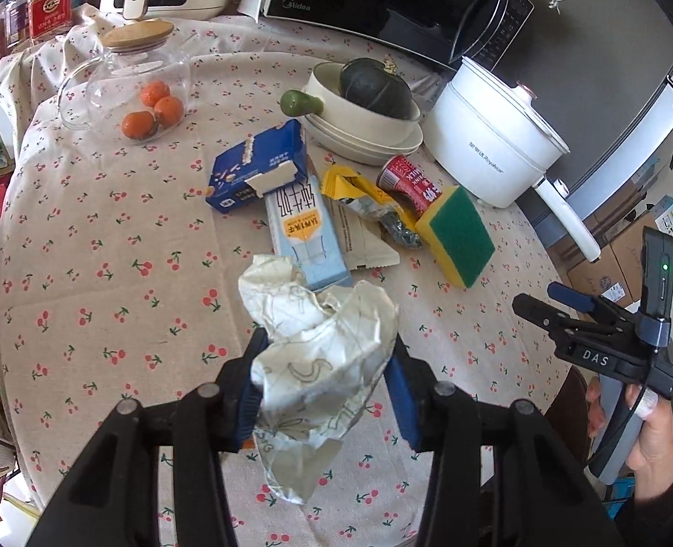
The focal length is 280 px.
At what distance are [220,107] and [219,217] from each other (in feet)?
0.617

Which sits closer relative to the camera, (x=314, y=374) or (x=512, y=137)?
(x=314, y=374)

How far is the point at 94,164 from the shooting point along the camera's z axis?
20.2 cm

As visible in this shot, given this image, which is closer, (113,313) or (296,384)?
(296,384)

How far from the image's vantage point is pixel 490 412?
70 millimetres

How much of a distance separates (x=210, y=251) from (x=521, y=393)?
35.4 cm

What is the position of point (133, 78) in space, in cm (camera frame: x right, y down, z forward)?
(-28.0, -26.9, 24.4)

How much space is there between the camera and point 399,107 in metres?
0.297

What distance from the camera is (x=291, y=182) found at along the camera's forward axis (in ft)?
0.734

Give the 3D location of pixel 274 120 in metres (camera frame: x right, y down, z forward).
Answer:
(-0.080, -0.200, 0.327)

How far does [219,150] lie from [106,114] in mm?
192

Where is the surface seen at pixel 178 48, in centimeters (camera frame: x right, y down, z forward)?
(-21.4, -30.7, 24.7)

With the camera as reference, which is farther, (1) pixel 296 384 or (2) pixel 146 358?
(2) pixel 146 358

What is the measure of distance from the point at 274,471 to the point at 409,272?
0.221 metres

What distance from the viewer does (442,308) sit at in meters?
0.270

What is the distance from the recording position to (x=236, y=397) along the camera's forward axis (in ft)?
0.240

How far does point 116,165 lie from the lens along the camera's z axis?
21.4cm

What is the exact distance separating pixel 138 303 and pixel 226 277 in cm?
7.5

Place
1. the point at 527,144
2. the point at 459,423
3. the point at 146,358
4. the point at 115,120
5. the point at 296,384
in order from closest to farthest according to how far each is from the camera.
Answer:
1. the point at 459,423
2. the point at 296,384
3. the point at 146,358
4. the point at 115,120
5. the point at 527,144

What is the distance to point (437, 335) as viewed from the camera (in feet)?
0.835

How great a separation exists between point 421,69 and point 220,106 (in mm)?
398

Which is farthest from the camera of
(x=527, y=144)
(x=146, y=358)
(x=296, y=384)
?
(x=527, y=144)

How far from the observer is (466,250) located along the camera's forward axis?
25.4 cm
